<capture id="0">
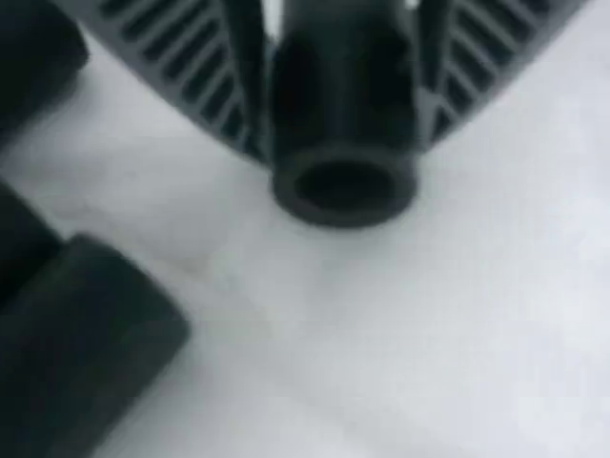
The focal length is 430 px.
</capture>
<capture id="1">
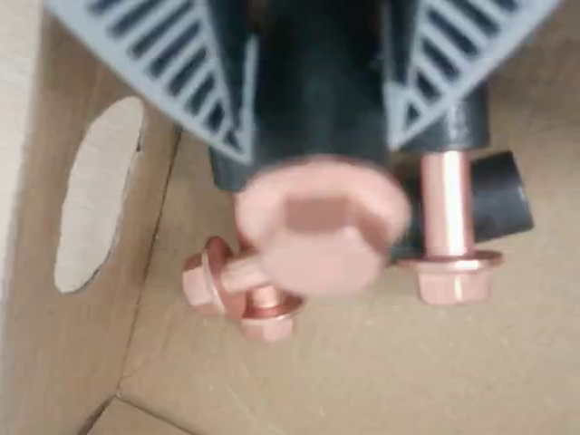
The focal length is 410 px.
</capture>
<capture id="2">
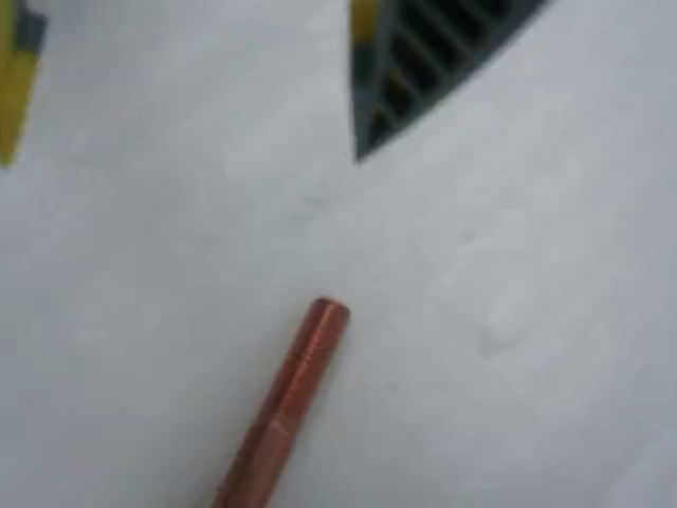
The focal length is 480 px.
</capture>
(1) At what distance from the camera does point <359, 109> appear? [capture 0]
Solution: Approximately 3.9 inches.
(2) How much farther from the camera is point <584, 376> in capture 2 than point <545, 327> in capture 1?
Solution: 2.2 inches.
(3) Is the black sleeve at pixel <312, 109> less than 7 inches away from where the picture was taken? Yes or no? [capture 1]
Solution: Yes.
